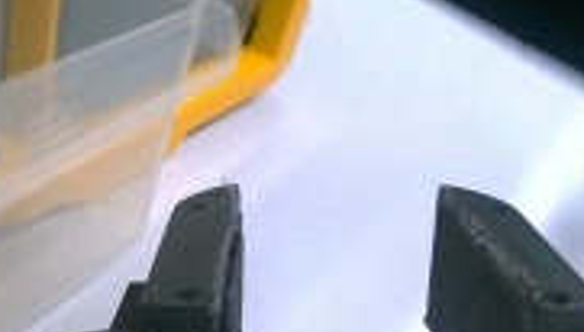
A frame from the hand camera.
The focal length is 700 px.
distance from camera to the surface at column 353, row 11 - 43.7 cm
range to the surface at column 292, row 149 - 31.0 cm
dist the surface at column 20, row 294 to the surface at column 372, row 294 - 12.6 cm
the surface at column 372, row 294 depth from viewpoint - 25.9 cm
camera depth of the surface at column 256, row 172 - 29.2 cm
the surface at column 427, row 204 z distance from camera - 31.1 cm
